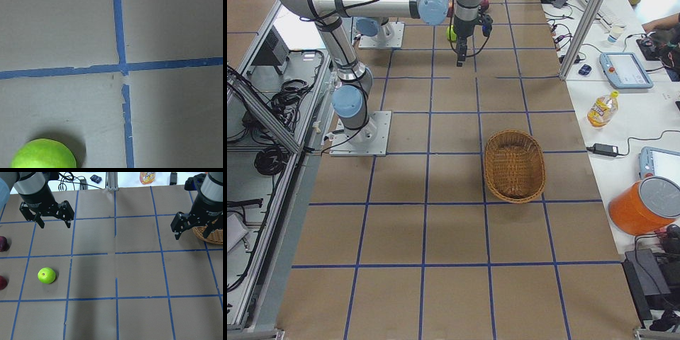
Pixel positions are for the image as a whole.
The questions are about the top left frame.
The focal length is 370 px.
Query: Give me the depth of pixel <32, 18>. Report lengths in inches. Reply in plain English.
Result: Measured from the camera, pixel <32, 18> is 18.7 in away.
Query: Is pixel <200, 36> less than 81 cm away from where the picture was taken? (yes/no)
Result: yes
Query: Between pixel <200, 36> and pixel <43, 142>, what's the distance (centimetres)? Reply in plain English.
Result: A straight line from pixel <200, 36> to pixel <43, 142> would be 23.4 cm long.
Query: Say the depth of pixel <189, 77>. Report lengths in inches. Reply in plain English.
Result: In this image, the depth of pixel <189, 77> is roughly 18.2 in.
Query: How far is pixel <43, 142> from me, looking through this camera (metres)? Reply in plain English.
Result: From the lens, pixel <43, 142> is about 0.454 m away.
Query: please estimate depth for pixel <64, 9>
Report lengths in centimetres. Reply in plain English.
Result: Seen from the camera, pixel <64, 9> lies at a depth of 46.9 cm.
